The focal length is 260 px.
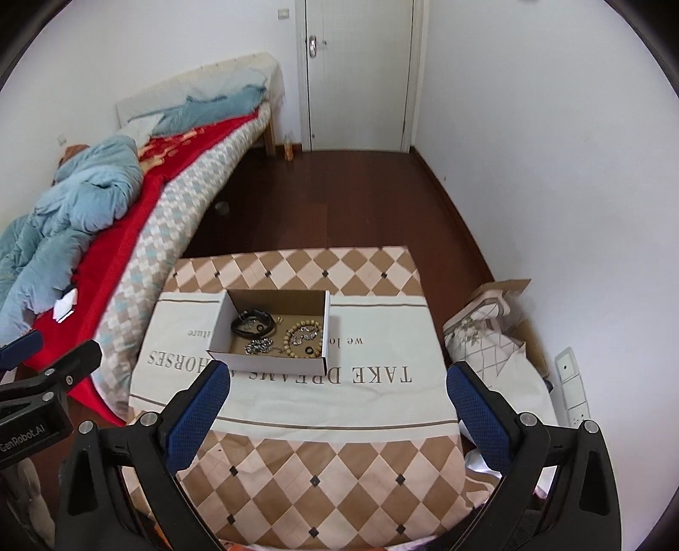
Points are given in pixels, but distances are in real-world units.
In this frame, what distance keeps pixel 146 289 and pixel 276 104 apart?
183.9cm

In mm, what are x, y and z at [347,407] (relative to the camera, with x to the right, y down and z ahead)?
(15, 181, 368)

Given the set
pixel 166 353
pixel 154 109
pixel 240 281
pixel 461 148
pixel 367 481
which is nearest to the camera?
pixel 367 481

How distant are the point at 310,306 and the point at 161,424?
0.39 metres

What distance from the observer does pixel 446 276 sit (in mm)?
1153

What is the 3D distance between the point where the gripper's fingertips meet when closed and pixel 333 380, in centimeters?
28.8

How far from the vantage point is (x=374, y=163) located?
188.4cm

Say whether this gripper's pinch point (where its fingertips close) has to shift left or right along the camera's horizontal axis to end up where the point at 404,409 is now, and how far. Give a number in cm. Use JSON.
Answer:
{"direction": "right", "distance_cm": 10.1}

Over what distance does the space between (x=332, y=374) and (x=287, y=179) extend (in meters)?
1.63

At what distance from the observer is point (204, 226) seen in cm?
138.3

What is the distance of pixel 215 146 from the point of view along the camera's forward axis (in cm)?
102.2

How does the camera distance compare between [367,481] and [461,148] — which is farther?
[461,148]

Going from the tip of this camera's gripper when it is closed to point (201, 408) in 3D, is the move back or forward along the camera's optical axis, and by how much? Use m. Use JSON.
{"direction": "back", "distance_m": 0.049}

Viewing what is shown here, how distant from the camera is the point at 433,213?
1.47 meters

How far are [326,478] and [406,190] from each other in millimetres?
1683

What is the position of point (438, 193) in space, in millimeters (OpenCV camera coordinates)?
(676, -639, 1581)

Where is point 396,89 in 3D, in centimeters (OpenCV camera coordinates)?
(46.9, -158.6, 160.1)

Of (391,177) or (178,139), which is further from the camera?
(391,177)

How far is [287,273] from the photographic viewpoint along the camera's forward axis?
0.54 meters

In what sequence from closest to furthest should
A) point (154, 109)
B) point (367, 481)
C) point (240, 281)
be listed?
point (367, 481), point (240, 281), point (154, 109)

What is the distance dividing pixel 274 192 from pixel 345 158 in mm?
727

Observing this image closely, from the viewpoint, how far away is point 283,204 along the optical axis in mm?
1501

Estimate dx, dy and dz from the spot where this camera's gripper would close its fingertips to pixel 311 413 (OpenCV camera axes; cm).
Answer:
(-4.1, 15.2, 23.2)

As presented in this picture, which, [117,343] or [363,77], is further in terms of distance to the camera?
[363,77]

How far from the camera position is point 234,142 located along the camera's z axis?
108.4 centimetres

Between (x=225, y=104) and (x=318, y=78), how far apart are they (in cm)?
73.5

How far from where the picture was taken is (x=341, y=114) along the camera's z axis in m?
1.80
